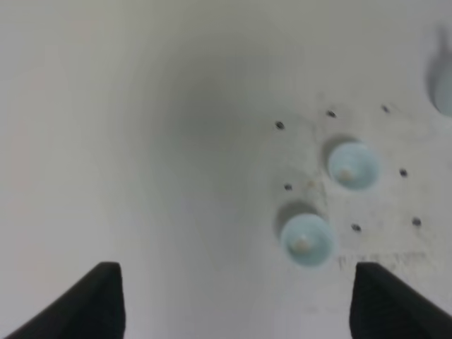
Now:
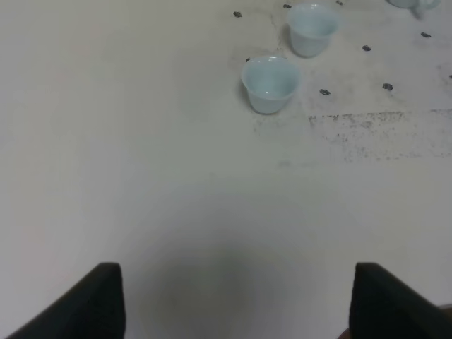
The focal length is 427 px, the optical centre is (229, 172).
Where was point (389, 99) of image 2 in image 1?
[415, 237]
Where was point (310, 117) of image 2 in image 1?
[340, 257]
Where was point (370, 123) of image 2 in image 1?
[394, 265]
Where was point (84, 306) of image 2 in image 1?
on the gripper
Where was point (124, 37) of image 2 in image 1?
[173, 156]
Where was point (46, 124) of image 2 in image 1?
hidden
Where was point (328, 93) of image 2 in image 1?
[359, 229]
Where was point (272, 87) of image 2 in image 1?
[309, 232]
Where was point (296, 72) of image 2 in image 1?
[333, 233]
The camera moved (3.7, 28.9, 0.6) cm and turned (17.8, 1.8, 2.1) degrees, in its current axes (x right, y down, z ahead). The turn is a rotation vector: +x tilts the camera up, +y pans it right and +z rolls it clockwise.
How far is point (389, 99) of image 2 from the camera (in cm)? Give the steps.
Match in image 1: (415, 237)
Lens distortion: small
With the camera's turn undone = (415, 237) rotated by (-17.8, -1.8, -2.1) degrees = (422, 375)
Parallax in y = 375 − 99 = 276 px
Pixels from centre = 375 − 172 = 203 px
Depth = (focal length × move down − pixels from centre × move ahead) / parallax = (427 × 28.9 − 203 × 0.6) / 276 = (12340.3 − 121.8) / 276 = 12218.5 / 276 = 44.3 cm
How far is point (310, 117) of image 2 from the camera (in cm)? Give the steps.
Match in image 1: (340, 257)
Lens distortion: small
With the camera's turn undone = (340, 257) rotated by (-17.8, -1.8, -2.1) degrees = (344, 403)
Parallax in y = 403 − 117 = 286 px
Pixels from centre = 403 − 172 = 231 px
Depth = (focal length × move down − pixels from centre × move ahead) / parallax = (427 × 28.9 − 231 × 0.6) / 286 = (12340.3 − 138.6) / 286 = 12201.7 / 286 = 42.7 cm
